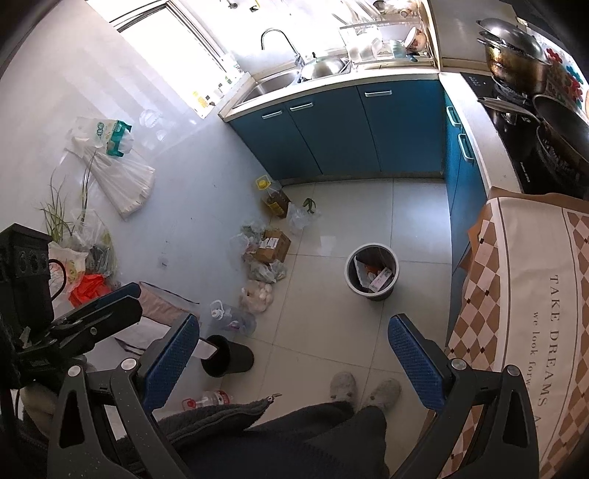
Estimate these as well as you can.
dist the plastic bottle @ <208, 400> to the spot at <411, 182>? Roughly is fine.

179 centimetres.

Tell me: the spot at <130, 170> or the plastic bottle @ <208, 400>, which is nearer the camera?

The spot at <130, 170>.

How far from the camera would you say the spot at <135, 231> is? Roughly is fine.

81 centimetres.

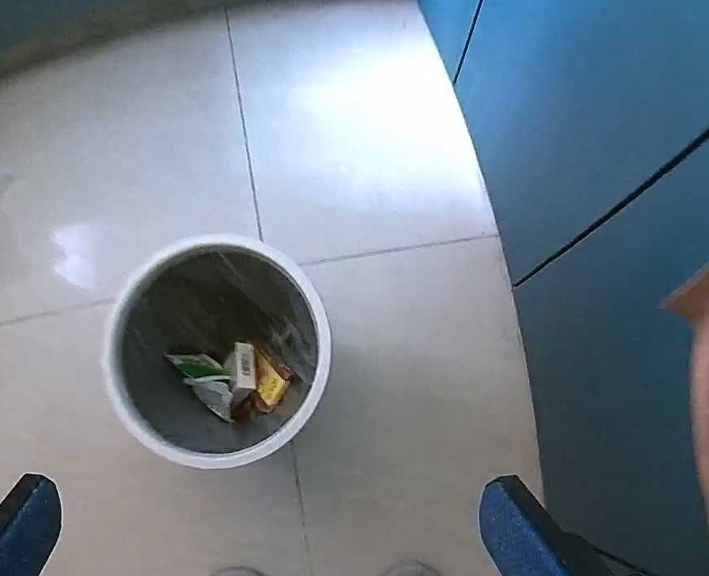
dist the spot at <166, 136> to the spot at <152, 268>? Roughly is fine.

40 centimetres.

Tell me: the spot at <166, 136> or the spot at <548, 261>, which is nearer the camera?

The spot at <548, 261>.

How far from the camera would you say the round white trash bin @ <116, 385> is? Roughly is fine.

46 centimetres.

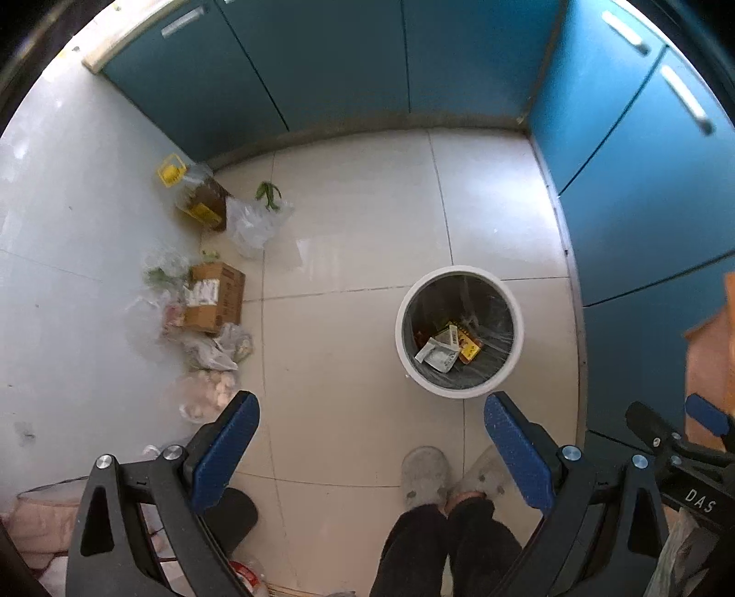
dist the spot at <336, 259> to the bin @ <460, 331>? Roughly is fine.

39 centimetres.

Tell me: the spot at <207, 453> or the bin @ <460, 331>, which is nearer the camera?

The spot at <207, 453>.

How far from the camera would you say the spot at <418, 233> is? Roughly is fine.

74 centimetres.

